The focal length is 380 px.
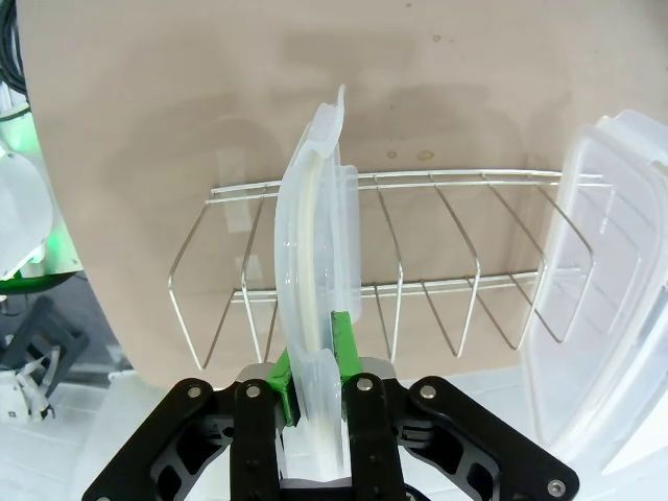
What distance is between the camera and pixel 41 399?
114.4 centimetres

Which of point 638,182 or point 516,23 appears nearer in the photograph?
point 638,182

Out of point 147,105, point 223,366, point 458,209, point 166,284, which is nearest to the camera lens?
point 147,105

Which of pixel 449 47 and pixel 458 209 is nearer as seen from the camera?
pixel 449 47

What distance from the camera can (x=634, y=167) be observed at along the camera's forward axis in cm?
13.0

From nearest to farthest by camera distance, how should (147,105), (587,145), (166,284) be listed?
(587,145) < (147,105) < (166,284)

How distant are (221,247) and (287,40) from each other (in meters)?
0.153

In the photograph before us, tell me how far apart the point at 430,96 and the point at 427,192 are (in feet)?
0.218

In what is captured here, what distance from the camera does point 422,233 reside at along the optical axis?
26.9 centimetres

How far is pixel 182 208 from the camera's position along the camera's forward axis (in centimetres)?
25.6

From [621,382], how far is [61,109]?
1.230ft

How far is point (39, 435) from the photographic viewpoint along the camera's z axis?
4.336 feet

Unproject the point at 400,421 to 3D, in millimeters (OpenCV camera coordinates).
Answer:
(19, 46, 100)

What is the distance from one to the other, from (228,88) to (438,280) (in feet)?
0.683

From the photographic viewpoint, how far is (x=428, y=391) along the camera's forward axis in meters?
0.102

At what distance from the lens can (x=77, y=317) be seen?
4.965ft

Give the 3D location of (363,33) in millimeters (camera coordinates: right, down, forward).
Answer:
(17, -134, 198)

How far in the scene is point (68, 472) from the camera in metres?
1.183

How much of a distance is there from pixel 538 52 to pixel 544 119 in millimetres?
48

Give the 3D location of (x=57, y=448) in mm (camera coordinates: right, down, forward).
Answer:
(-1316, 897, 1284)

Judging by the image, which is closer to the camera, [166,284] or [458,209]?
[458,209]

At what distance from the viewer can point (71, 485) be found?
1.121m
